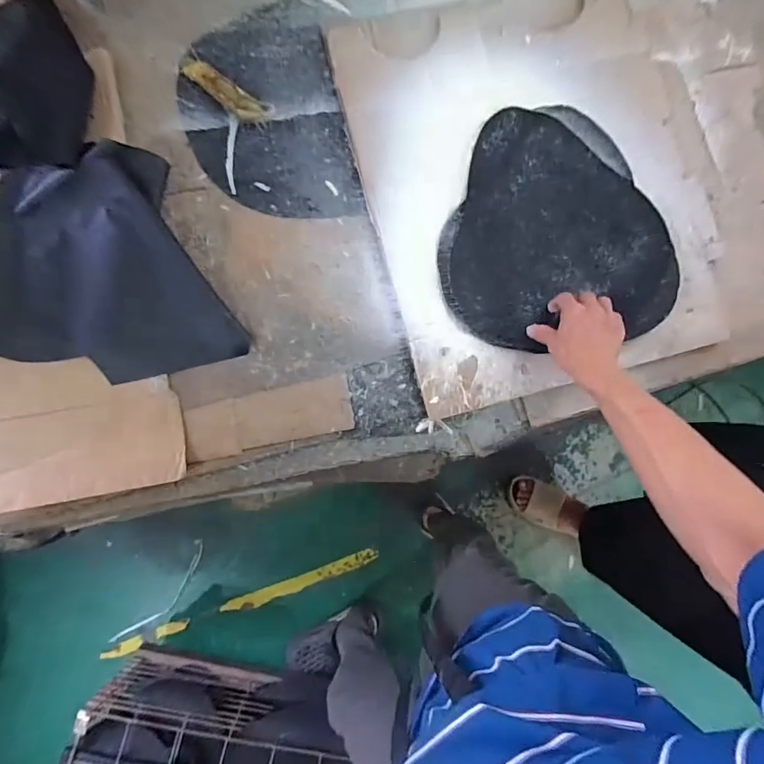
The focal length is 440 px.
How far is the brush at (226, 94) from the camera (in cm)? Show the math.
Opposite edges: (183, 63), (267, 122)
Physical size across the view: about 14.7 cm
Apparent size = sqrt((267 - 183)^2 + (122 - 63)^2) = 103 px
Distance from the camera = focal length * physical size / apparent size = 440 * 14.7 / 103 = 62.8 cm
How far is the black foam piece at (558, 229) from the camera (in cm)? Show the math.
Opposite edges: (535, 109), (535, 354)
Physical size across the view: about 37.3 cm
Apparent size = 354 - 109 = 245 px
Distance from the camera = focal length * physical size / apparent size = 440 * 37.3 / 245 = 67.0 cm
